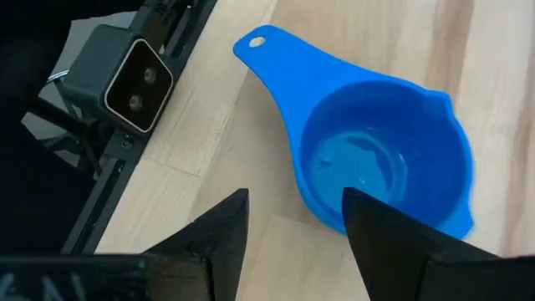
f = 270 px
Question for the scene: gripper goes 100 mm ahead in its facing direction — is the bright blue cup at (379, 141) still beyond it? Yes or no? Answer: no
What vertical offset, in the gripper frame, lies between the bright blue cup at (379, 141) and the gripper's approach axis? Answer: up: 3 mm
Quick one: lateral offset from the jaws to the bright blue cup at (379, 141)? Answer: right: 58 mm
